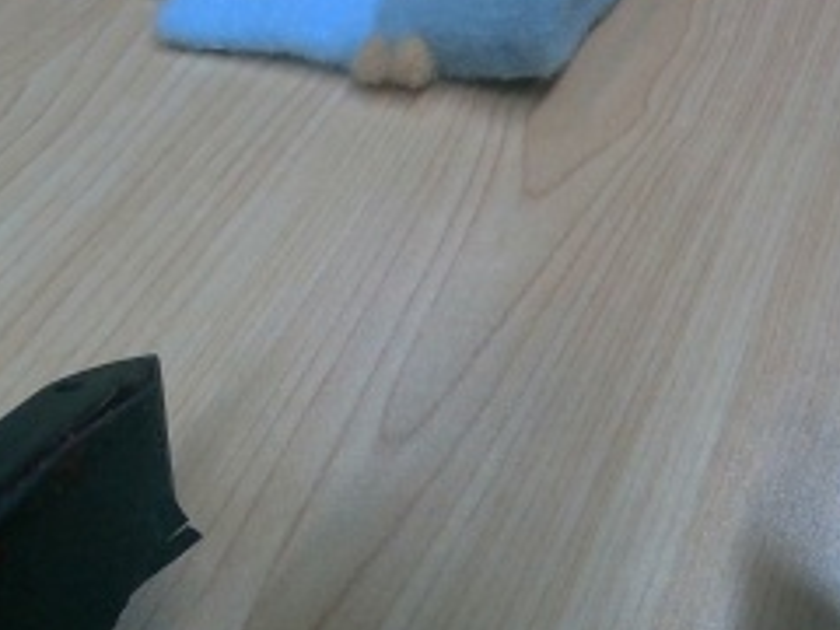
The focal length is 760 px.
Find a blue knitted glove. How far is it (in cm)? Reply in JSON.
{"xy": [407, 15], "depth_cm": 16.5}
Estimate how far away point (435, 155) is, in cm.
15.8
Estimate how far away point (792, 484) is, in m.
0.113
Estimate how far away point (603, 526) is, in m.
0.112
